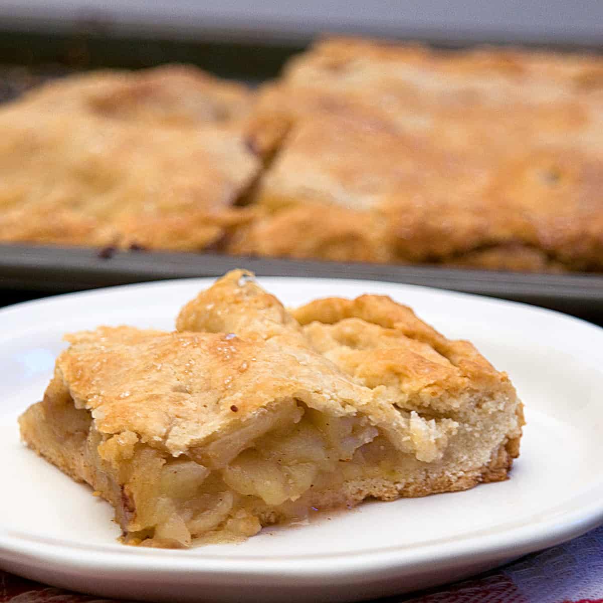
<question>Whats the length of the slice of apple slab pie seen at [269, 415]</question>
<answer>It comes to about 115 mm.</answer>
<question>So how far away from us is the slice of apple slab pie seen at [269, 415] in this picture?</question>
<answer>329 mm.</answer>
